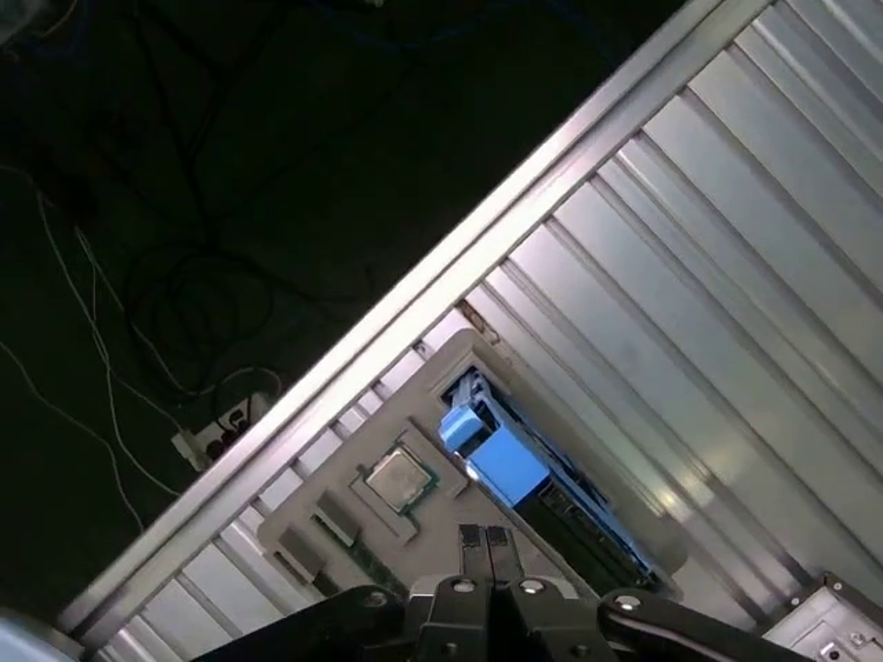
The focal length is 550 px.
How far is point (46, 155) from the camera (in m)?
1.200
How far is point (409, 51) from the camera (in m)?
1.154
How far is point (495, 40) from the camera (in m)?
1.149
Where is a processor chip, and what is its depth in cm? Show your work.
Position in the image: (400, 479)
Endpoints: (380, 460), (418, 499)
Span in pixels = sqrt((418 - 380)^2 + (499 - 460)^2) = 54 px
True span ≈ 3.5 cm
Depth = focal length * true span / span in pixels = 550 * 3.5 / 54 = 35.6 cm
